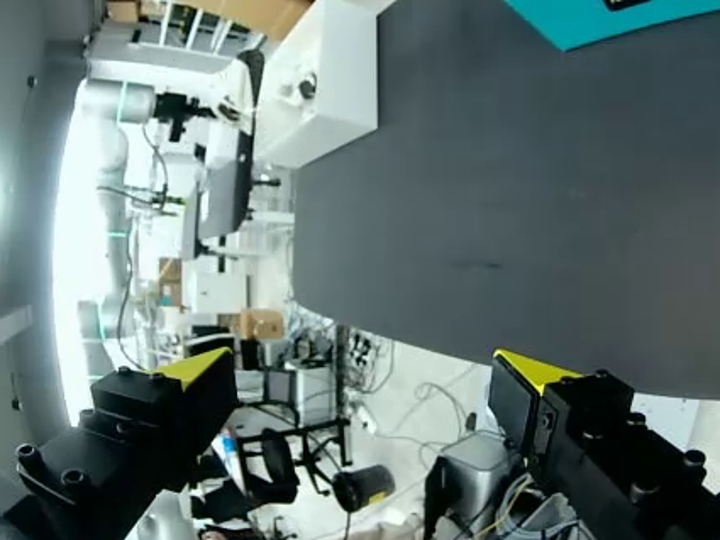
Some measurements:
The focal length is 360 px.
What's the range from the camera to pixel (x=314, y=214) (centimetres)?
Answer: ~90.4 centimetres
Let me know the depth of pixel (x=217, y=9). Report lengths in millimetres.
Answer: ~2796 millimetres
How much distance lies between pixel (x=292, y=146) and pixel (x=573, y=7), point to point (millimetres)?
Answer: ~659 millimetres
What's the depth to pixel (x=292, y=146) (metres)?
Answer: ~0.785 metres
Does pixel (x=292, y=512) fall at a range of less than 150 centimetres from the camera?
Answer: no
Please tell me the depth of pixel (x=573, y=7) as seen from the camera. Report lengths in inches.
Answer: ~9.8 inches
